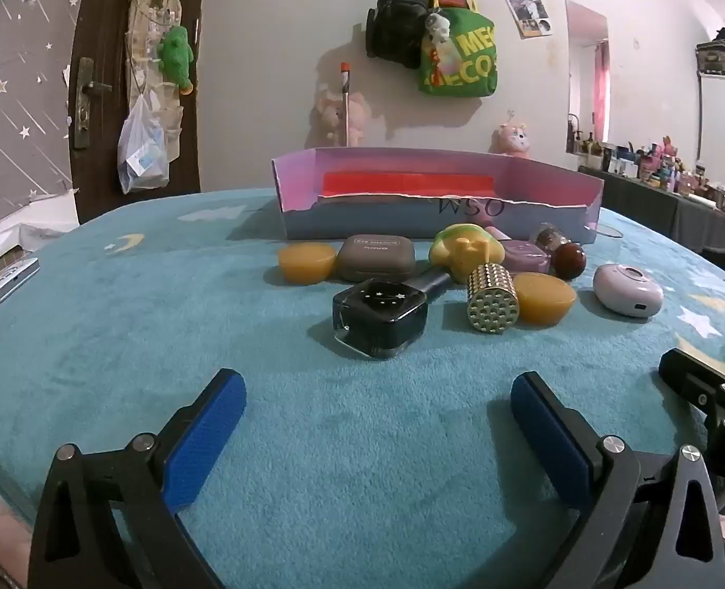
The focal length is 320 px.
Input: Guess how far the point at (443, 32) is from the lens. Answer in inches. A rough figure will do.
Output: 33in.
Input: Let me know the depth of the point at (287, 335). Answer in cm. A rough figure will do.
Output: 15cm.
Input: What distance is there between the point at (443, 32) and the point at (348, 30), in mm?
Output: 421mm.
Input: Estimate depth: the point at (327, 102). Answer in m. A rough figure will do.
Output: 1.13m.
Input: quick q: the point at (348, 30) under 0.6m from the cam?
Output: No.
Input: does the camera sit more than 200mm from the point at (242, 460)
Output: No.
